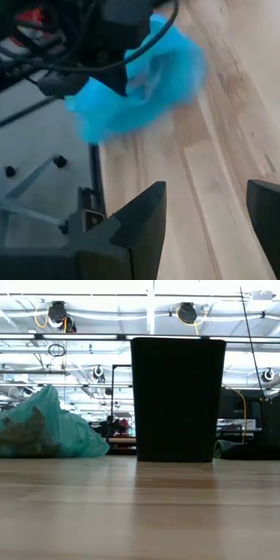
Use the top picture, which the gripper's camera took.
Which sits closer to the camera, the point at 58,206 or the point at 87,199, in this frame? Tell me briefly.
The point at 87,199 is the nearer one.
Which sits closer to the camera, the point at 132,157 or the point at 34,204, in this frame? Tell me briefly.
The point at 132,157 is the nearer one.
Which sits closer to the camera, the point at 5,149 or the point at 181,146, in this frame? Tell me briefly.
The point at 181,146 is the nearer one.
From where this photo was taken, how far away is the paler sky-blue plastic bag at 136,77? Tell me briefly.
Roughly 43.4 cm from the viewpoint.
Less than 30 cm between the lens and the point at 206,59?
No.
